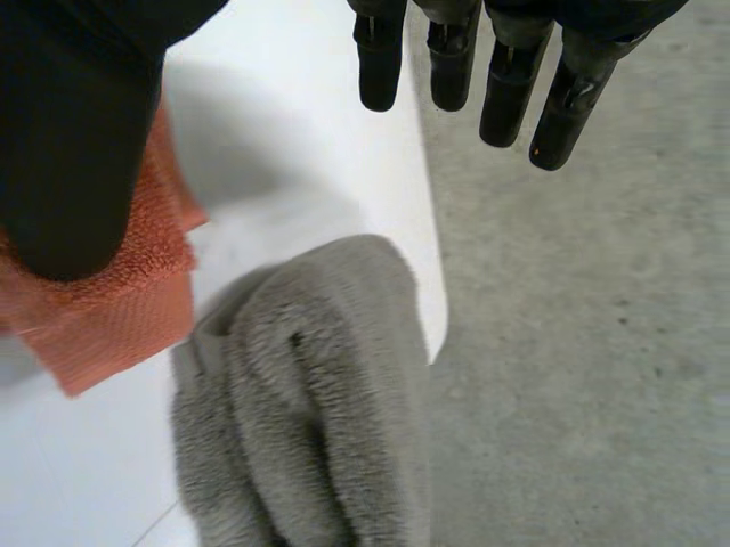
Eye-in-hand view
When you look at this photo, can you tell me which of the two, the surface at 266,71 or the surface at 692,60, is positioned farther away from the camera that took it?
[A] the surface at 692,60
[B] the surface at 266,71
[A]
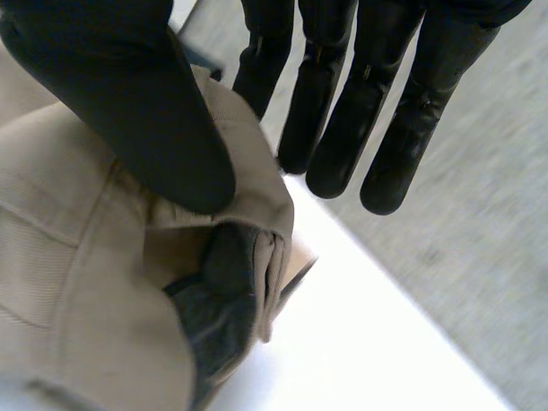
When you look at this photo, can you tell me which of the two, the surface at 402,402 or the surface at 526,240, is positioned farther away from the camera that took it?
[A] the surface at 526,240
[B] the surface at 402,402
[A]
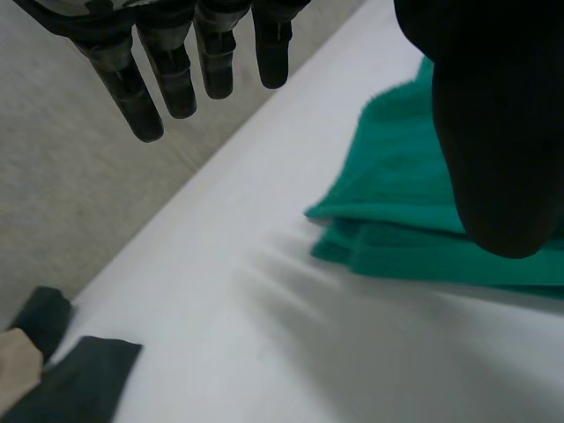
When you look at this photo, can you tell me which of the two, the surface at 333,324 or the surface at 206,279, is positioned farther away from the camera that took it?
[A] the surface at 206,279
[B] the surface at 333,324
[A]
